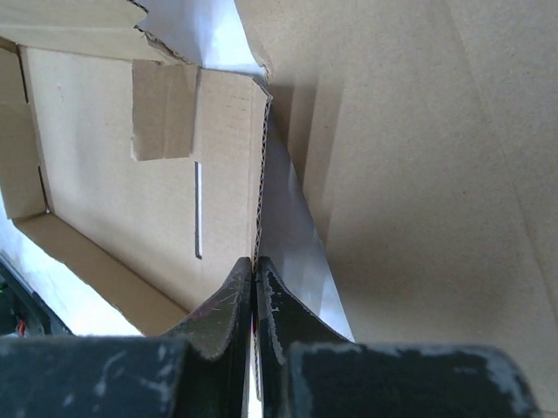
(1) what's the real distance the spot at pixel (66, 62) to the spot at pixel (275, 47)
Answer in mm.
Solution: About 157 millimeters.
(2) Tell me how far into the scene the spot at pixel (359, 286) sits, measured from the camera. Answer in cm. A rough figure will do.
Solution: About 13 centimeters.
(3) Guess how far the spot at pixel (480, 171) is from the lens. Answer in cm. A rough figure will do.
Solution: About 10 centimeters.
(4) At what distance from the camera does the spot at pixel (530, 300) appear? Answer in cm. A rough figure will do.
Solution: About 10 centimeters.
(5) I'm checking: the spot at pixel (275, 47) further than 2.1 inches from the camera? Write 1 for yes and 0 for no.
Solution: 1
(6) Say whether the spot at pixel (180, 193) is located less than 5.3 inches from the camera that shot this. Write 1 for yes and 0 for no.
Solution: 0
